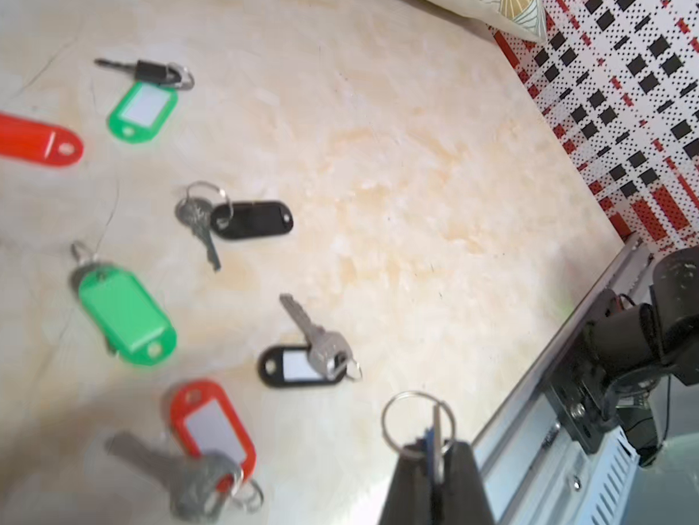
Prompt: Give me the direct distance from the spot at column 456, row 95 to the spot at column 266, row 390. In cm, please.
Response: Around 37.9 centimetres.

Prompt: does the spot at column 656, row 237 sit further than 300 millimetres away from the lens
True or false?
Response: True.

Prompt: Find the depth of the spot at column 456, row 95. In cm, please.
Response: Around 44.5 centimetres.

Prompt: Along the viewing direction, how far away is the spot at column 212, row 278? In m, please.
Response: Around 0.229 metres.

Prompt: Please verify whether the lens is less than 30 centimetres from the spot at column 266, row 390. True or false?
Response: True.

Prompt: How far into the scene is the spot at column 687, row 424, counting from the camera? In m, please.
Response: Around 0.406 metres.

